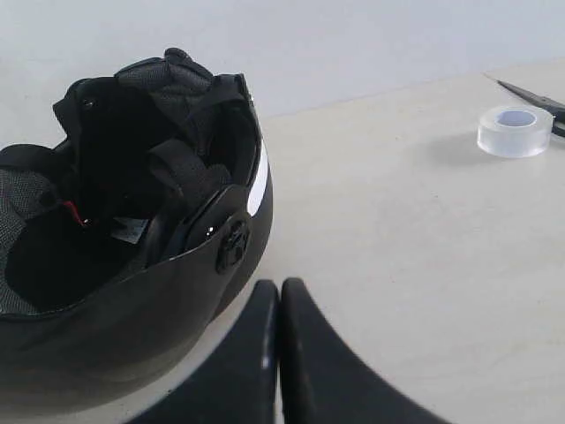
Find the tape roll and give the pixel. (514,132)
Estimate the distance that separates the spot at pixel (449,232) and the spot at pixel (562,281). Round it. 0.09 m.
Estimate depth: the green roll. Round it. Not in the image.
How far away from the viewer does the spot at pixel (532,178) sit? Round it. 0.44 m.
